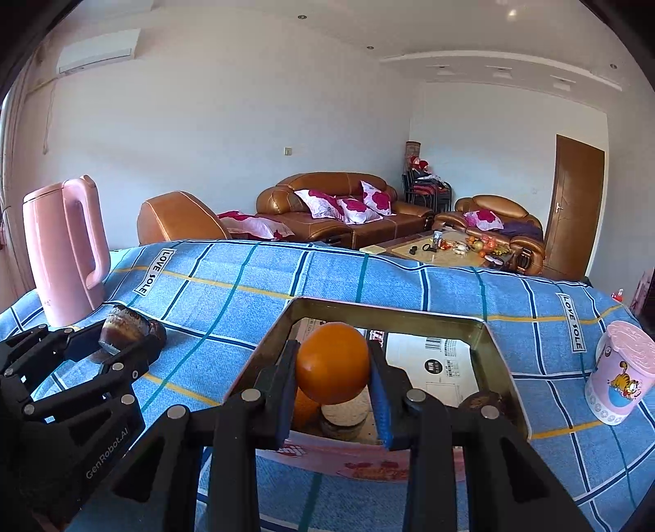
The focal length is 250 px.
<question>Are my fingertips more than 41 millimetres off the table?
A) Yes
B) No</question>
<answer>A</answer>
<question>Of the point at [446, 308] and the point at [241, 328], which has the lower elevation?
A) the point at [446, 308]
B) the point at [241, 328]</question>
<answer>B</answer>
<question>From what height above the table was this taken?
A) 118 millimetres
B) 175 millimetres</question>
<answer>B</answer>
